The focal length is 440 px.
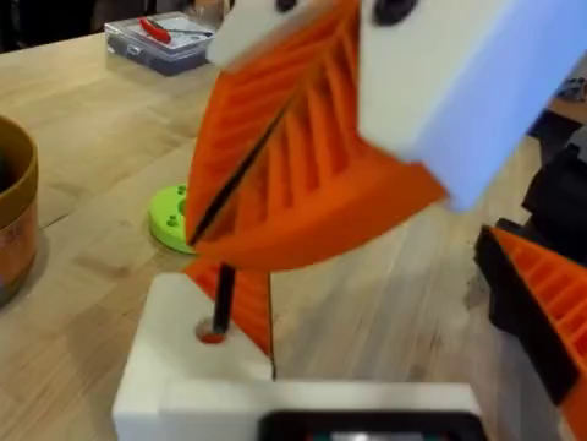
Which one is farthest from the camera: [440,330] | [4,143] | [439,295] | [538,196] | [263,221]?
[439,295]

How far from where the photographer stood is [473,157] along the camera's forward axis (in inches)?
4.22

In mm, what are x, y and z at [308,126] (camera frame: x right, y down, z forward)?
(4, -27, 131)

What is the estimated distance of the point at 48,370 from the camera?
278 mm

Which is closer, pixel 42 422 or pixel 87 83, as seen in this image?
pixel 42 422

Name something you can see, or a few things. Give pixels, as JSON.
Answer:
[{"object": "screw", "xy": [221, 294]}, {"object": "holder", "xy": [176, 375]}]

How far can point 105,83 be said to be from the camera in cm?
61.8

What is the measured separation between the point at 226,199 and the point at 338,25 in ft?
0.203

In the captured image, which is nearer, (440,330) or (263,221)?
(263,221)

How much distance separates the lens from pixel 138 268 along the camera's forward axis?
366 millimetres

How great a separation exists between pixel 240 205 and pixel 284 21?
61 millimetres

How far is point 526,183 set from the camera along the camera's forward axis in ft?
2.324

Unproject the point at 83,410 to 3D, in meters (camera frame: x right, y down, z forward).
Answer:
(-0.128, 0.116, 0.265)

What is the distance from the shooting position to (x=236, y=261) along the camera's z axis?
0.131 metres

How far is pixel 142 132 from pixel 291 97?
0.450m

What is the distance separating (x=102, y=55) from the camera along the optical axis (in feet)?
2.263

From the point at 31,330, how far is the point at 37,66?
463mm

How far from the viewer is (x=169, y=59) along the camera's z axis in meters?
0.683
